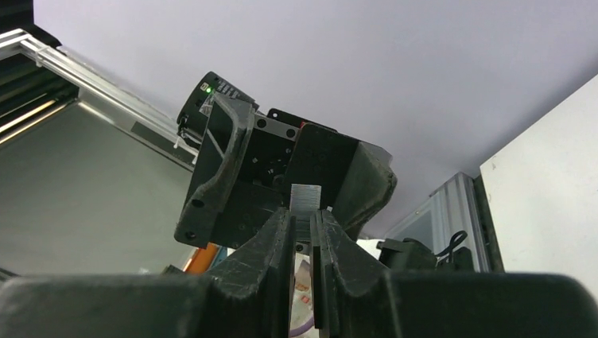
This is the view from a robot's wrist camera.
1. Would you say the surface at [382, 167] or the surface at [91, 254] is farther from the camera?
That's the surface at [91, 254].
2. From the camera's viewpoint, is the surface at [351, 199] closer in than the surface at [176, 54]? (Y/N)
Y.
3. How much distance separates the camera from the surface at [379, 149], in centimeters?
Somewhere near 21.1 cm.
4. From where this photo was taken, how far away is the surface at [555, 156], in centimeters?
Estimated at 49.3 cm.
